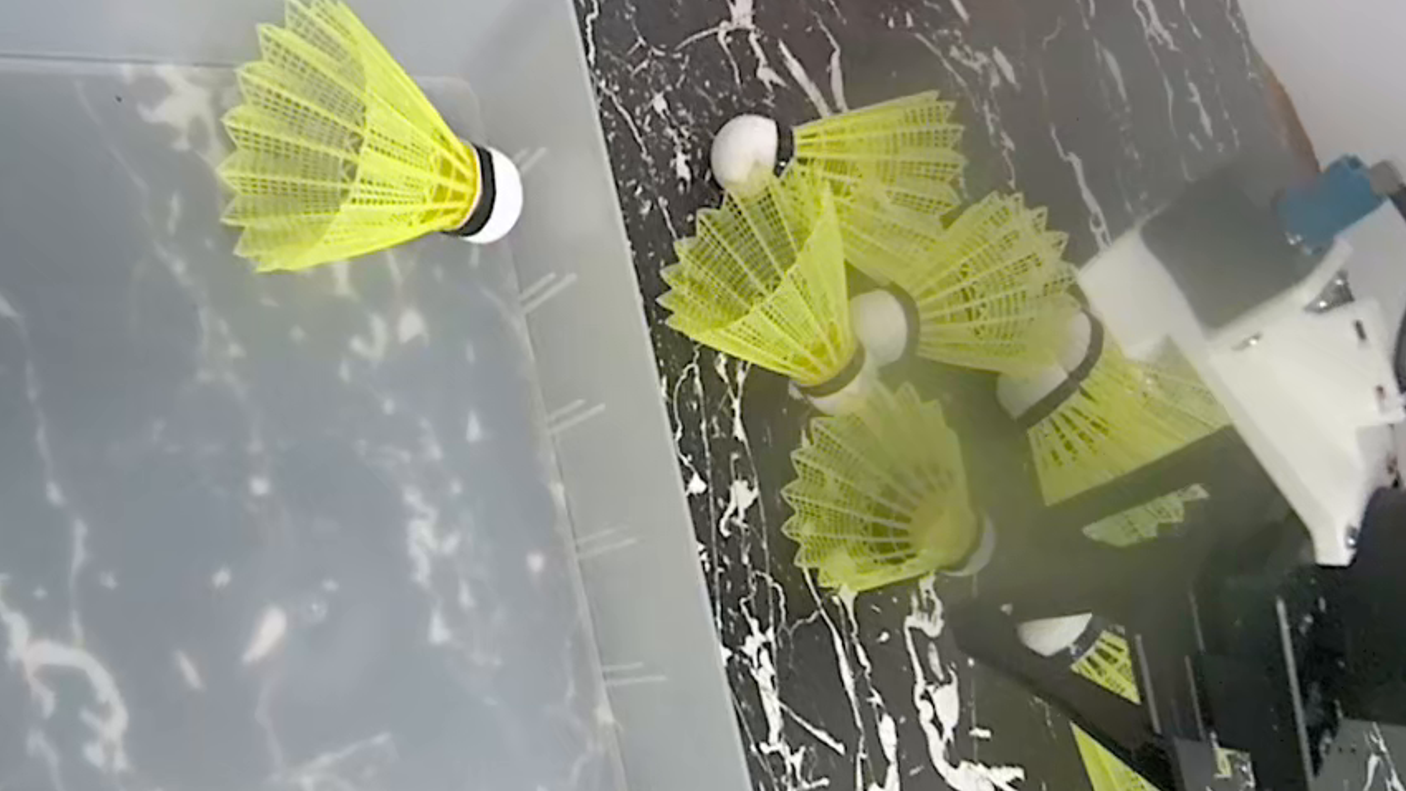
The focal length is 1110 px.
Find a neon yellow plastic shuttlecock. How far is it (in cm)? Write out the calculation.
Position in the image: (343, 169)
Edges: (255, 265), (421, 90)
Span in pixels = sqrt((421 - 255)**2 + (265 - 90)**2) = 241 px
Real span ~ 5.9 cm
Depth = focal length * real span / span in pixels = 1110 * 5.9 / 241 = 27.2 cm
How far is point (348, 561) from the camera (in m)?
0.29
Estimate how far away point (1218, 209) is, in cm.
27.3
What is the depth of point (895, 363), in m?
0.39
